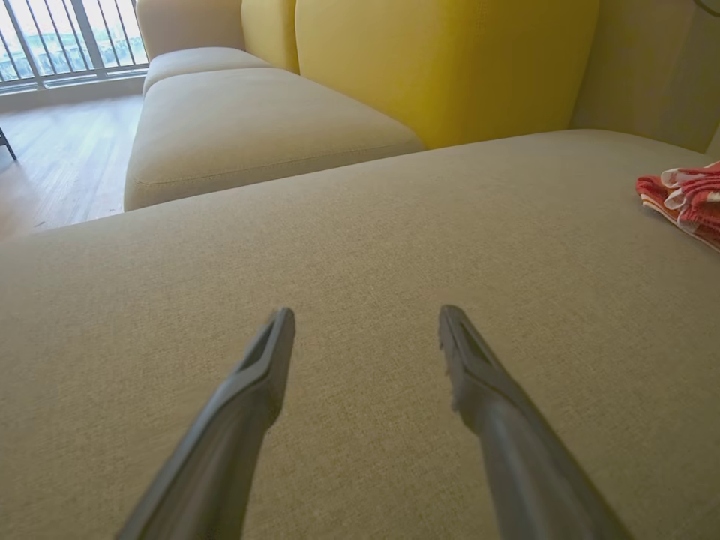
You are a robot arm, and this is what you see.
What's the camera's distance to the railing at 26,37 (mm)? ~2933 mm.
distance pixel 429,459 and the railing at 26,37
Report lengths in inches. ~172.9 in.
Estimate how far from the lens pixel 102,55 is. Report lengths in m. ~3.213 m.
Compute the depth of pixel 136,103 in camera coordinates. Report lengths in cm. ~290.0 cm.
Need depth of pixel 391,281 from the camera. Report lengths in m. ~0.267 m.
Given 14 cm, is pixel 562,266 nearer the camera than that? No.
